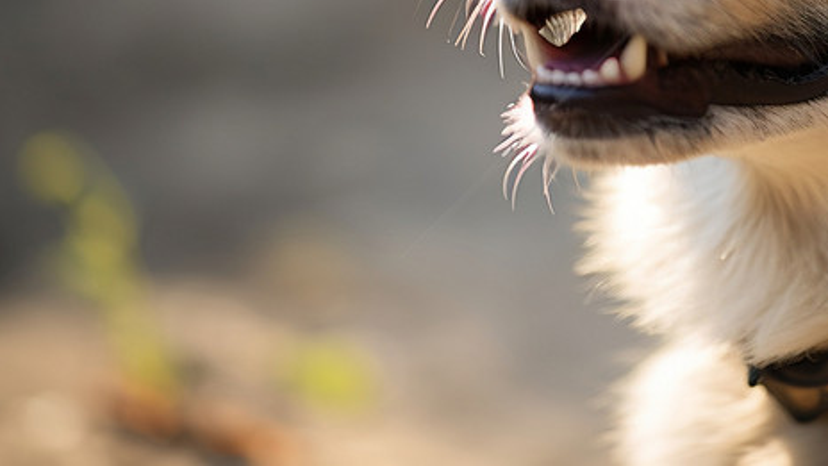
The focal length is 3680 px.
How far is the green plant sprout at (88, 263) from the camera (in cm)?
128.4
